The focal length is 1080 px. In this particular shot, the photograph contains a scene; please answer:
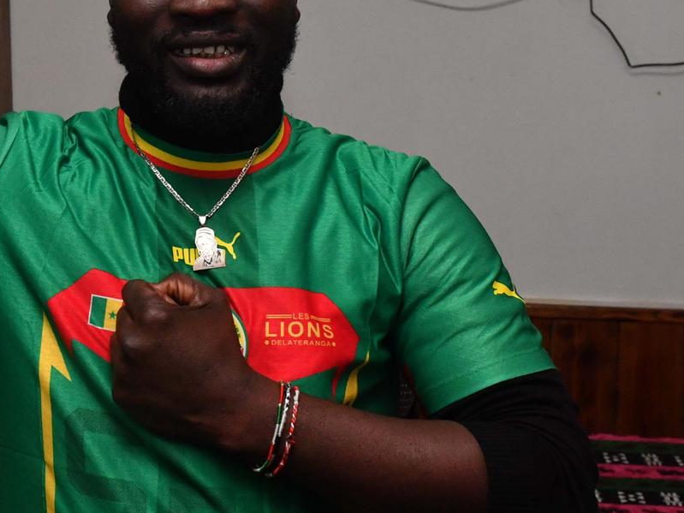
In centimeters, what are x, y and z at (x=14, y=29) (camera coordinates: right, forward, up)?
(-92, 294, 64)

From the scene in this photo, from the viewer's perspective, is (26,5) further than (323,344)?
Yes

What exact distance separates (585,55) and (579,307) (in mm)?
648

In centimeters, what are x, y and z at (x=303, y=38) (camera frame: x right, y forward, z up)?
(-10, 289, 59)

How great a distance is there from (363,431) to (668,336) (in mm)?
2143

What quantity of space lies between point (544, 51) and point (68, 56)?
1285 mm

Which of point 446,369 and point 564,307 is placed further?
point 564,307

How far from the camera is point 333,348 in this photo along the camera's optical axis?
999 mm

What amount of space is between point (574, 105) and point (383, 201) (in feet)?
6.33

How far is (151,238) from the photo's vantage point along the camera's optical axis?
40.3 inches

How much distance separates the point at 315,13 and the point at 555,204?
31.6 inches

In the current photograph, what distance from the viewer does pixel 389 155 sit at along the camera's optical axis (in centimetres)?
108

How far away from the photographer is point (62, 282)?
3.20 feet

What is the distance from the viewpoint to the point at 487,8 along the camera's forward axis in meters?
2.84

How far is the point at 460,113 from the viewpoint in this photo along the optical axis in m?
2.89

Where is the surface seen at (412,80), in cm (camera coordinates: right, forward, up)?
(18, 289, 47)

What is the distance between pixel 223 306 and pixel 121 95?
32 cm

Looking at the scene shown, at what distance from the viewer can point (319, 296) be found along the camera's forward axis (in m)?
1.01

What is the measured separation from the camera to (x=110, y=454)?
3.10 ft

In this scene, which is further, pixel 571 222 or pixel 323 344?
pixel 571 222

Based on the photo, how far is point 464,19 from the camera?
112 inches
